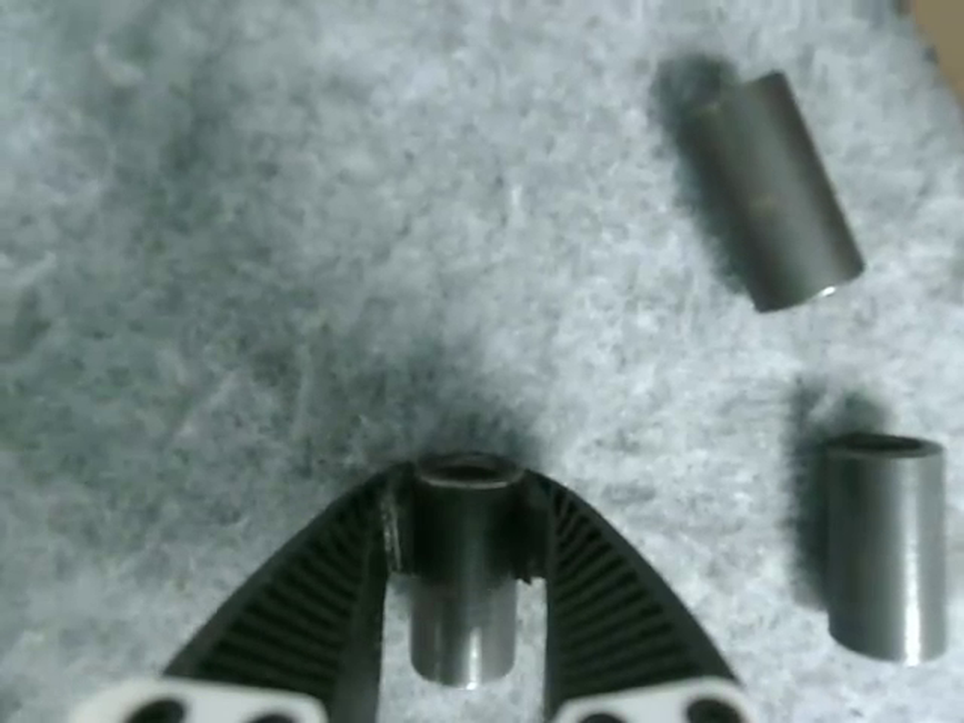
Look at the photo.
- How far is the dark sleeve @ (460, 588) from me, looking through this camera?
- Somewhere near 4.2 in.
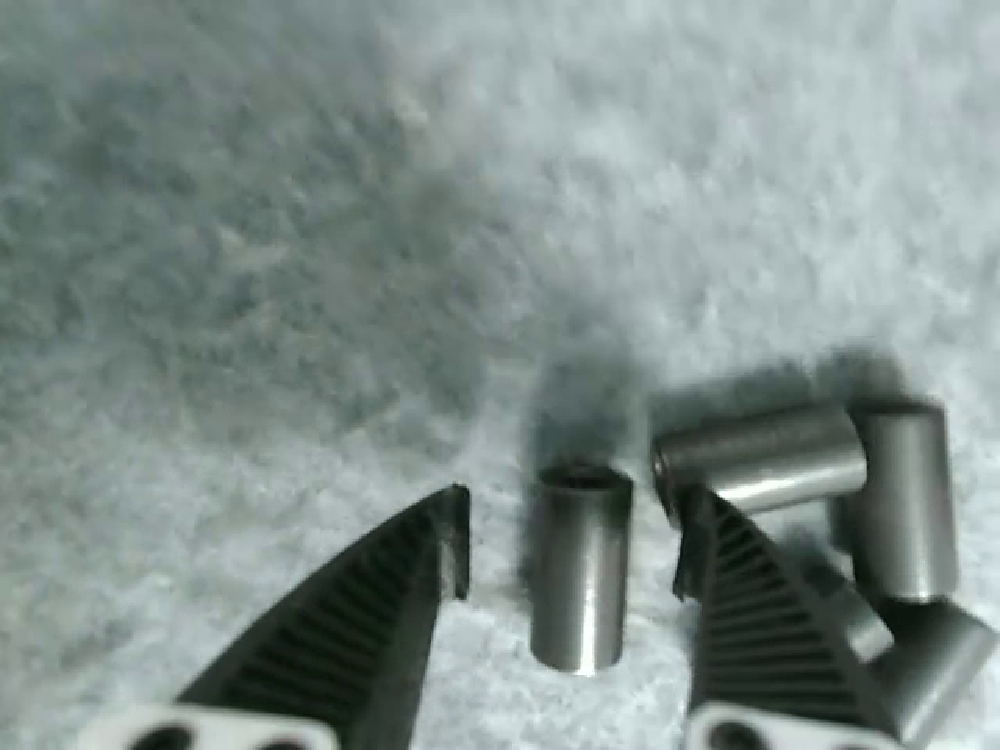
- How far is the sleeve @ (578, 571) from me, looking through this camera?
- Somewhere near 4.2 in.
